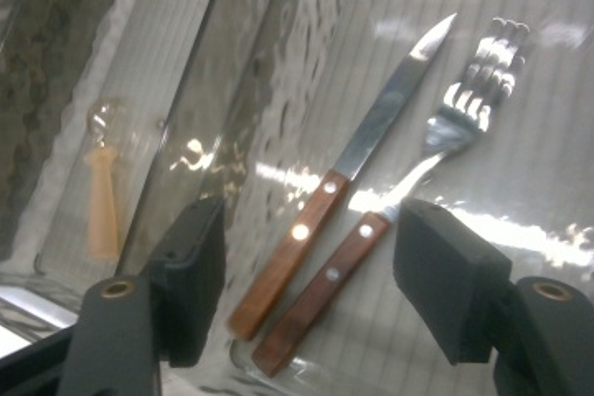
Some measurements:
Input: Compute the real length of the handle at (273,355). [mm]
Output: 99 mm
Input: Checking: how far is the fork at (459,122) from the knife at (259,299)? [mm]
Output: 140 mm
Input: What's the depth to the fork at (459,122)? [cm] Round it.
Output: 19 cm
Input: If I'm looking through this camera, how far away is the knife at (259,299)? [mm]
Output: 188 mm
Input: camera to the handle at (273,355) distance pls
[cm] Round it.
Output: 18 cm
